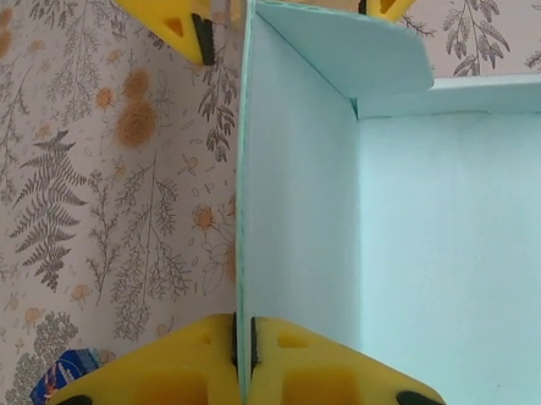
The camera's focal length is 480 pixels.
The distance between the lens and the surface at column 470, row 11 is 32.0 centimeters.
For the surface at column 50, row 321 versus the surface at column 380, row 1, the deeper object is the surface at column 50, row 321.
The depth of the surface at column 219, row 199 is 36.7 centimeters.
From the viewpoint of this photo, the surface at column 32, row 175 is 46.2 centimeters away.
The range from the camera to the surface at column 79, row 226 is 41.9 centimeters.
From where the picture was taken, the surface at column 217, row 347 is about 7.8 centimeters away.
